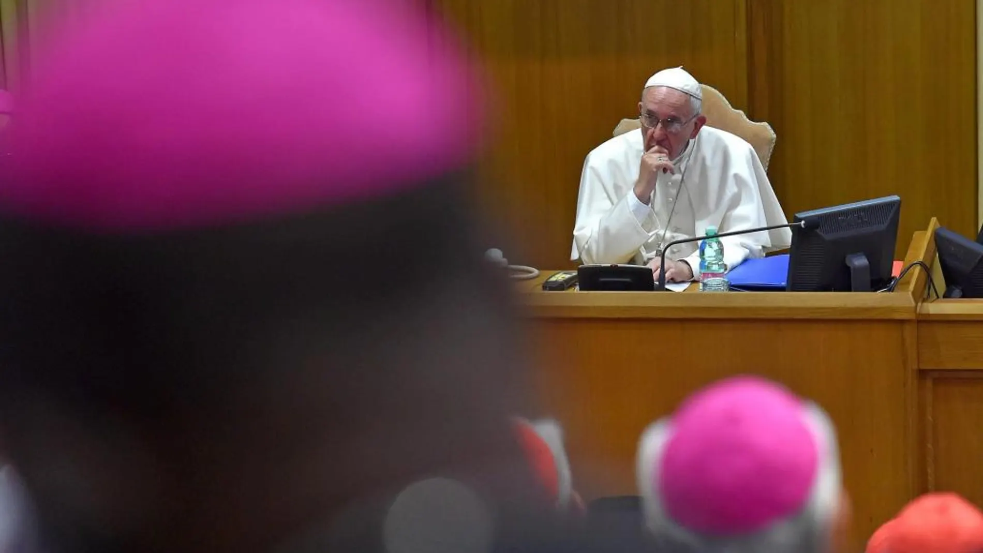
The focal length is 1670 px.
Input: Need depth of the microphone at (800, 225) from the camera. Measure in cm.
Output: About 453.8 centimetres.
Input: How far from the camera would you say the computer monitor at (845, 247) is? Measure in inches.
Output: About 182.7 inches.
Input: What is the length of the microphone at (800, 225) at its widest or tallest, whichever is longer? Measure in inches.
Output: About 17.5 inches.
